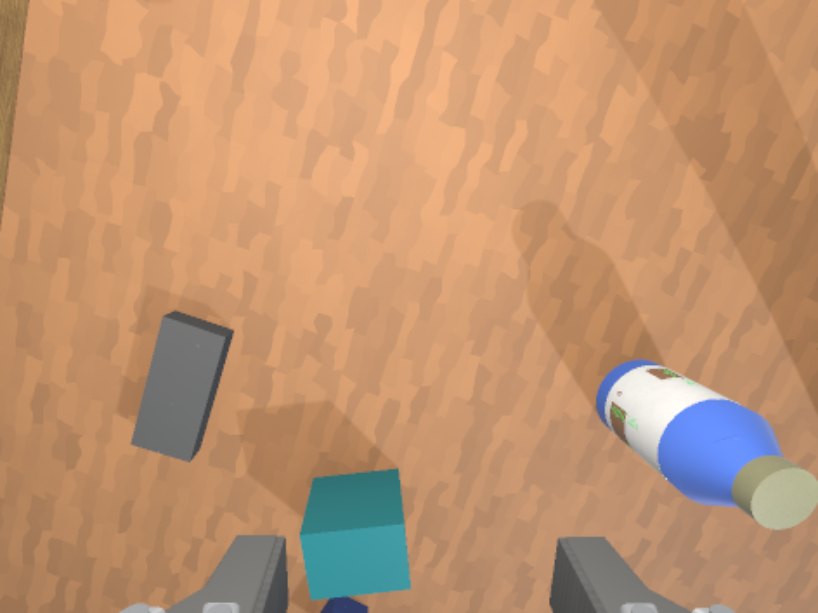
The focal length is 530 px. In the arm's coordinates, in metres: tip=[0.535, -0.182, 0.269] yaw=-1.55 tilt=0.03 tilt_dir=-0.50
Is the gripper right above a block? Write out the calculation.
Block: pixel (356, 535)
Where the gripper would land: (391, 351)
Error right in the picture ≈ -0.021 m
Error up in the picture ≈ -0.093 m
Picture right, in the arm's axes = (cos(yaw), sin(yaw)) = (cos(-1.55), sin(-1.55)) = (0.021, -1.000)
Picture up, in the arm's axes = (-sin(yaw), cos(yaw)) = (1.000, 0.021)
Move = error right × picture right + error up × picture up = -0.021 × (0.021, -1.000) + (-0.093) × (1.000, 0.021) = (-0.093, 0.019) m
Target = tip + move = (0.535, -0.182) + (-0.093, 0.019) = (0.442, -0.163) m
Distance to move = √((-0.093)² + 0.019²) = 0.095 m
Lined up (within 0.02 m)? 0.095 ≥ 0.02, so no
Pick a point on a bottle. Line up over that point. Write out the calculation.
Bottle: pixel (706, 444)
Where the gripper would land: (391, 351)
Error right in the picture ≈ 0.150 m
Error up in the picture ≈ -0.020 m
Picture right, in the arm's axes = (cos(yaw), sin(yaw)) = (cos(-1.55), sin(-1.55)) = (0.021, -1.000)
Picture up, in the arm's axes = (-sin(yaw), cos(yaw)) = (1.000, 0.021)
Move = error right × picture right + error up × picture up = 0.150 × (0.021, -1.000) + (-0.020) × (1.000, 0.021) = (-0.017, -0.150) m
Target = tip + move = (0.535, -0.182) + (-0.017, -0.150) = (0.518, -0.332) m
Distance to move = √((-0.017)² + (-0.150)²) = 0.151 m
Already lined up (within 0.02 m)? 0.151 ≥ 0.02, so no
